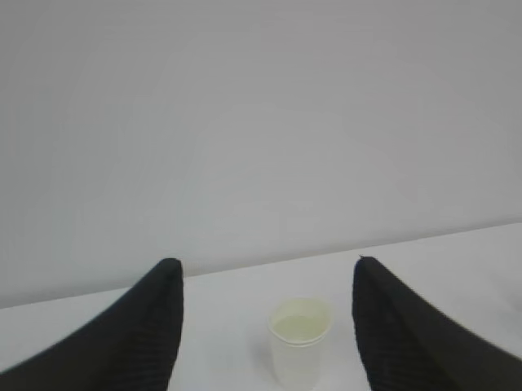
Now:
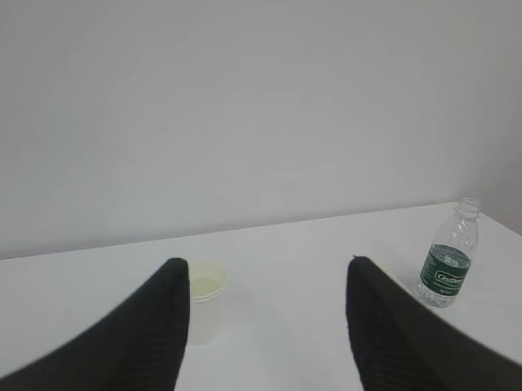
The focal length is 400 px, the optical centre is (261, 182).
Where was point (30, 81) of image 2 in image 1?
[116, 114]
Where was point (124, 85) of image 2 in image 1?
[205, 111]
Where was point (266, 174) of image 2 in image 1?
[351, 194]
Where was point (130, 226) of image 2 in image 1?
[213, 254]
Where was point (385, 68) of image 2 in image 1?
[485, 69]
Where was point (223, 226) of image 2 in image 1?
[307, 251]
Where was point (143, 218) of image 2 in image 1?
[225, 246]
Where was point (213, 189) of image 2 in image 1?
[295, 212]
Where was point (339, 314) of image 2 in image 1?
hidden
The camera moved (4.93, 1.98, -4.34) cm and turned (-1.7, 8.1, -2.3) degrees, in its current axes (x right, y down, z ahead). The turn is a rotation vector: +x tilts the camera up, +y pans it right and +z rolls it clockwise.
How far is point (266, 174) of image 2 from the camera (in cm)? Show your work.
In image 1: (351, 194)
Lens distortion: small
With the camera's turn undone = (351, 194) rotated by (1.7, -8.1, 2.3) degrees = (293, 184)
Disparity in x = 293 - 266 = 27 px
Pixels from centre = 293 - 261 = 32 px
Depth = (focal length * move right - pixels from centre * move ahead) / disparity = (400 * 4.93 - 32 * (-4.34)) / 27 = (1972 - (-138.88)) / 27 = 2110.88 / 27 = 78.2 cm
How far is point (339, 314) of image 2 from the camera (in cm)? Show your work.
In image 1: hidden, so can't triangulate
Depth by eye ≈ 58.7 cm
